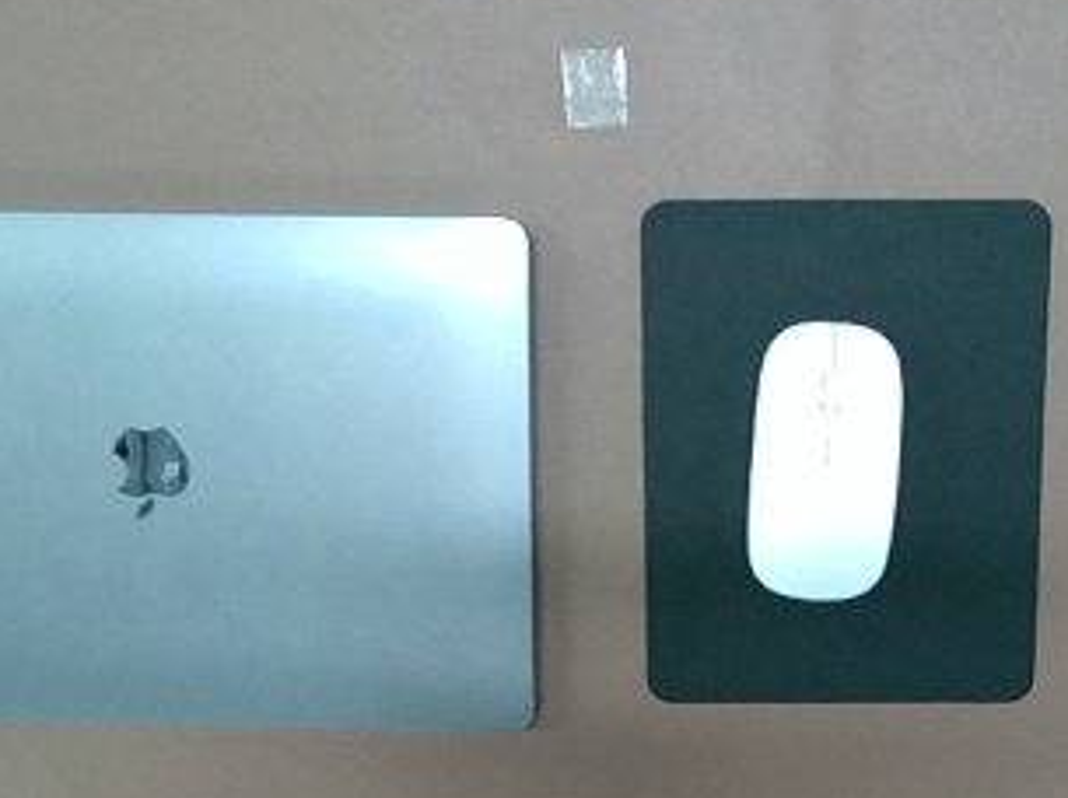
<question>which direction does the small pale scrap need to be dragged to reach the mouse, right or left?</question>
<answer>Right</answer>
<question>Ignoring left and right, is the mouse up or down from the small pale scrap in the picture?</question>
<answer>Down</answer>
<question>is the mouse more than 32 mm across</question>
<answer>Yes</answer>
